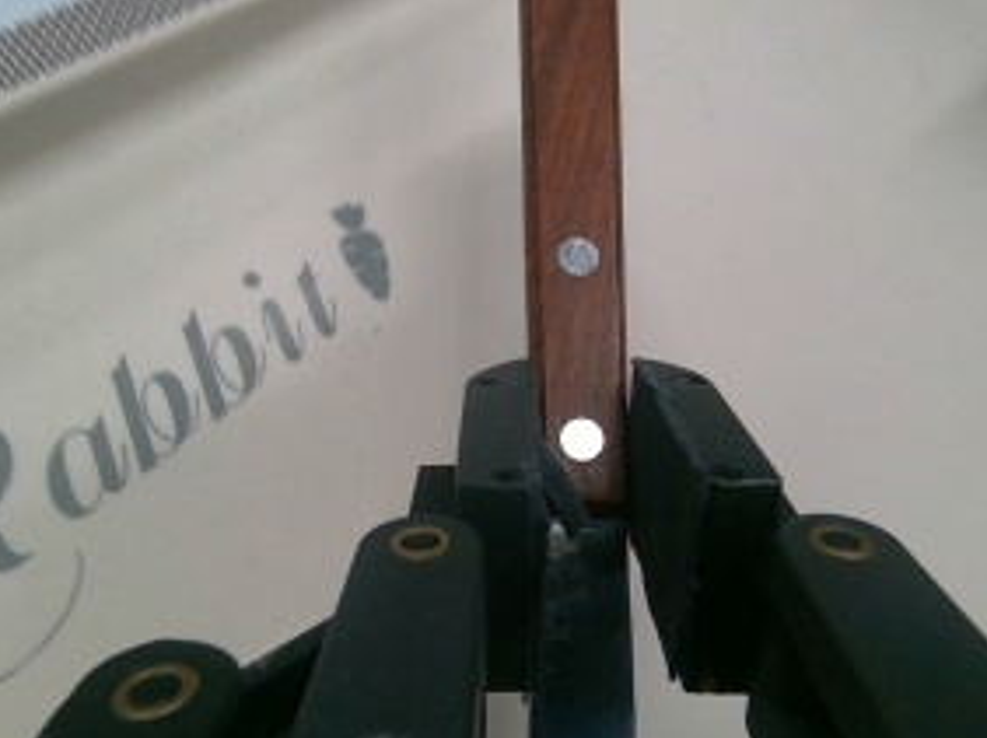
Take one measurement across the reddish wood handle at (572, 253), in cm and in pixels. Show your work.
Real size ≈ 1.3 cm
Opposite edges: (526, 254), (620, 252)
Apparent size = sqrt((620 - 526)^2 + (254 - 252)^2) = 94 px
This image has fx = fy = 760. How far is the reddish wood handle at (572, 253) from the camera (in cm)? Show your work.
Distance = focal length * real size / apparent size = 760 * 1.3 / 94 = 10.5 cm
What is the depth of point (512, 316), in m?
0.150
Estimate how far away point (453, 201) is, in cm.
15.3
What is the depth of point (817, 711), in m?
0.066
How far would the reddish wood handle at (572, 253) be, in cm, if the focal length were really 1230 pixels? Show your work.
Distance = focal length * real size / apparent size = 1230 * 1.3 / 94 = 17.0 cm
